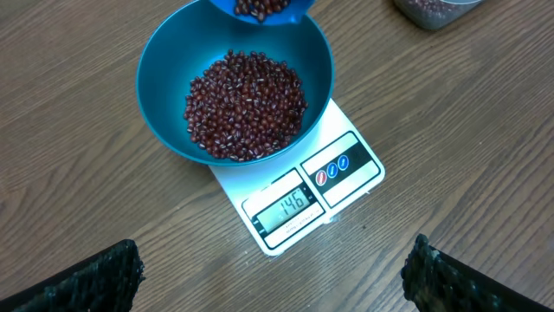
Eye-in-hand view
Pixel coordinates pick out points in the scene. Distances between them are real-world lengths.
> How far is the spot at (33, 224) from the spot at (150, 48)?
about 239 millimetres
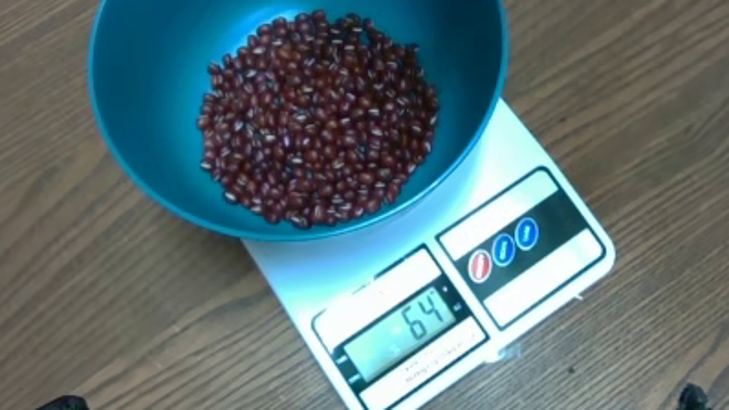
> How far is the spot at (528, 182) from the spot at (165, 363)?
about 206 millimetres
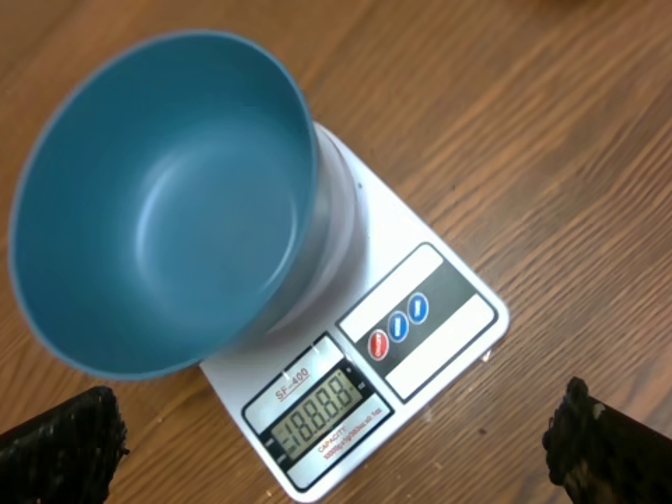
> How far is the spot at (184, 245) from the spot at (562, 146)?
about 228 millimetres
